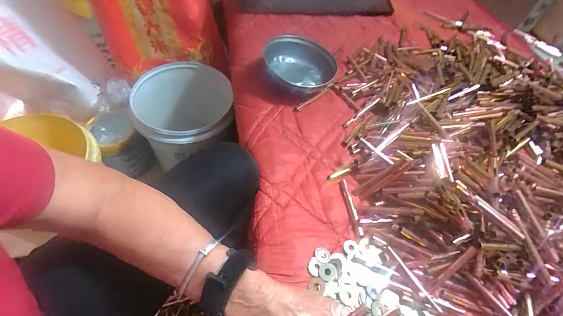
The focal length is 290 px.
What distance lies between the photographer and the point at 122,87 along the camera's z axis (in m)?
0.835

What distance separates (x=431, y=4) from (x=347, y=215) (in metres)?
0.700

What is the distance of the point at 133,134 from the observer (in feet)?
2.774

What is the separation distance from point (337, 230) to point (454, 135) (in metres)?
0.259

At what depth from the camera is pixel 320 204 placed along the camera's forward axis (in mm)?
422

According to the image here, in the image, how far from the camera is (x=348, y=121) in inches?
20.05

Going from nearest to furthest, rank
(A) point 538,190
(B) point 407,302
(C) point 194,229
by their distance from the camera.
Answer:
1. (C) point 194,229
2. (B) point 407,302
3. (A) point 538,190

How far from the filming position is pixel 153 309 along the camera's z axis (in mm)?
408

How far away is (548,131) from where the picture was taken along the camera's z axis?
1.696 feet

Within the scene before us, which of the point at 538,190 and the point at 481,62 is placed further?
the point at 481,62

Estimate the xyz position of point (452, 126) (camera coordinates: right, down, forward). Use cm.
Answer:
(28.3, -5.2, 47.5)

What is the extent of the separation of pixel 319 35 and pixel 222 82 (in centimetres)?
33.9

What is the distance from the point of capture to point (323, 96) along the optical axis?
0.542 m

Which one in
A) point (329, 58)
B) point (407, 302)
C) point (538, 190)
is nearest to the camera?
point (407, 302)

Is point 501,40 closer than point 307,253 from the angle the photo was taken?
No

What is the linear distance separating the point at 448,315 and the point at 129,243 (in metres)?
0.377

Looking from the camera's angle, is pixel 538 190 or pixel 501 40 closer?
pixel 538 190

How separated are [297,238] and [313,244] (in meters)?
0.023

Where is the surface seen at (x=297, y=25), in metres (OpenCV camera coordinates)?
(0.037, -0.319, 0.691)

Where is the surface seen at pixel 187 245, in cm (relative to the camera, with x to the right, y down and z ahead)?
(-9.7, 9.0, 29.5)

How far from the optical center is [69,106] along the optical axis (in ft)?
2.845

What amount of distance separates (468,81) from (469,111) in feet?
0.464

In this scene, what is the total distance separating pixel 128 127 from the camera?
0.845m
